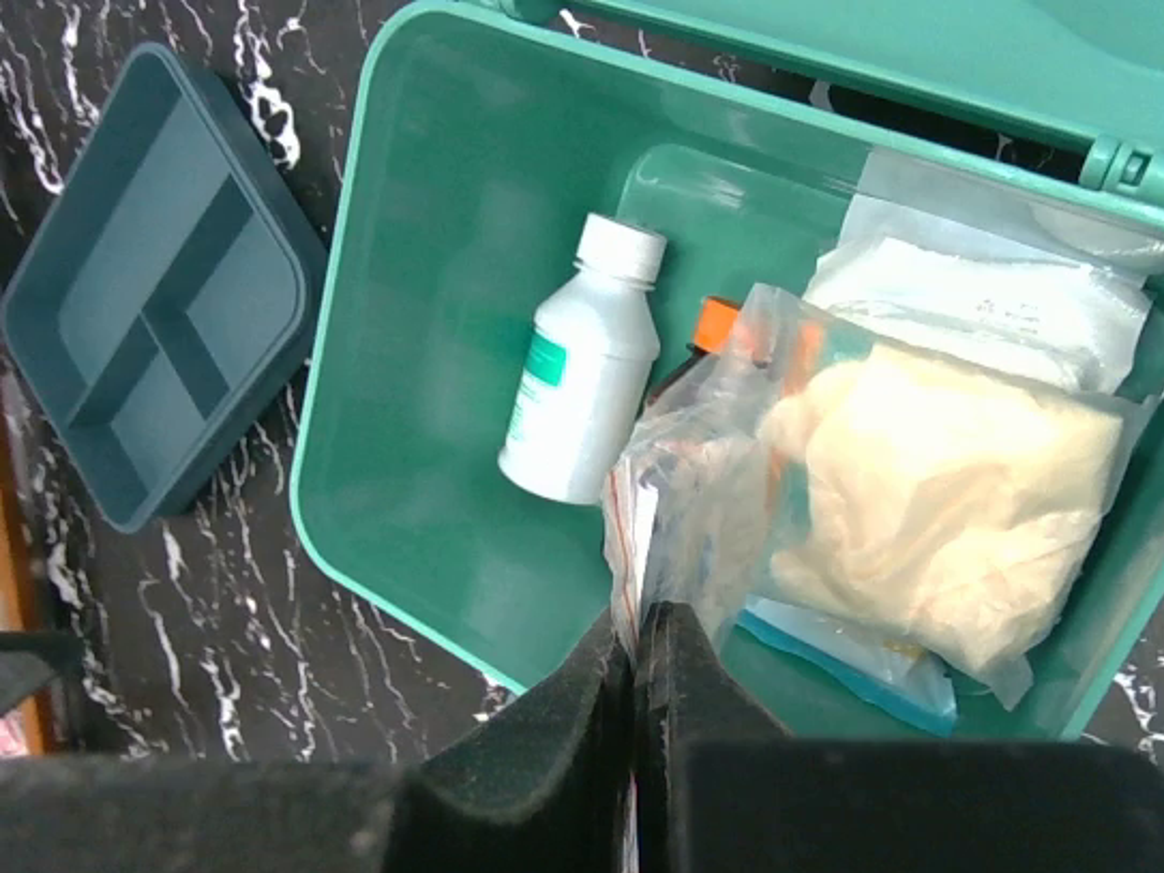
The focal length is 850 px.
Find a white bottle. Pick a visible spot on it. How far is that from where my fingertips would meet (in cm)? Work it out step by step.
Where the fingertips would meet: pixel (641, 618), depth: about 14.9 cm
White bottle: pixel (592, 352), depth: about 28.6 cm
Ahead = object depth - fingertip depth = 28.6 - 14.9 = 13.7 cm
Right of the fingertips: about -2.4 cm
Down from the fingertips: about -7.4 cm
Straight-line distance = sqrt(ahead^2 + right^2 + down^2) = sqrt(13.7^2 + (-2.4)^2 + (-7.4)^2) = 15.8 cm
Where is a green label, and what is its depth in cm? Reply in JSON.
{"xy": [545, 363], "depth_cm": 29.3}
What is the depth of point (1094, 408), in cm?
21.3
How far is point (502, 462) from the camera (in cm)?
31.3
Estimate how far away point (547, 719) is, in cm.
9.0
